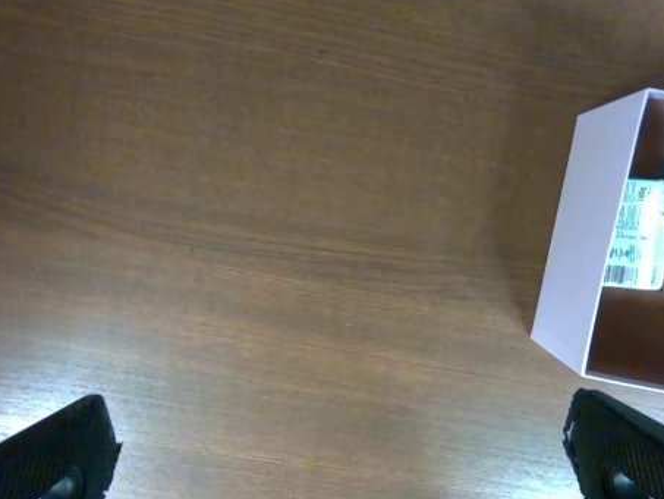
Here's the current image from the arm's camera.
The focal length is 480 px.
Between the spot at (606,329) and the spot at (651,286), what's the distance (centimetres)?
5.4
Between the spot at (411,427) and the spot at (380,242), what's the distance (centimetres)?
16.5
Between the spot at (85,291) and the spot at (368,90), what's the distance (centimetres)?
29.6
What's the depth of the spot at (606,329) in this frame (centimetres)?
39.5
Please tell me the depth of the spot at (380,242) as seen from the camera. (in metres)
0.401
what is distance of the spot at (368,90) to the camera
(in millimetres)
390
